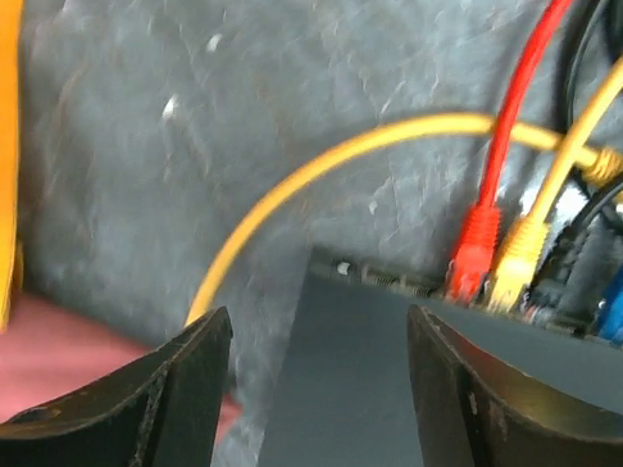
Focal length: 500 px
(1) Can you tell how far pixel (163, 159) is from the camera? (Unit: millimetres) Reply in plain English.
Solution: The distance from the camera to pixel (163, 159) is 197 millimetres.
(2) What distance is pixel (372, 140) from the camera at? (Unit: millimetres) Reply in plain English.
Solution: From where the picture was taken, pixel (372, 140) is about 178 millimetres away.
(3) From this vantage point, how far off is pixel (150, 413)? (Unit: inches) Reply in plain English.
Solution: The estimated depth of pixel (150, 413) from the camera is 3 inches.
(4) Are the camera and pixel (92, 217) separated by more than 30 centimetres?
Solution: Nope.
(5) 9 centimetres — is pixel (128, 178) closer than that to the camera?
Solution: Nope.
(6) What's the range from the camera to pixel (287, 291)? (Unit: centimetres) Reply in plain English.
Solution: In this image, the depth of pixel (287, 291) is roughly 21 centimetres.
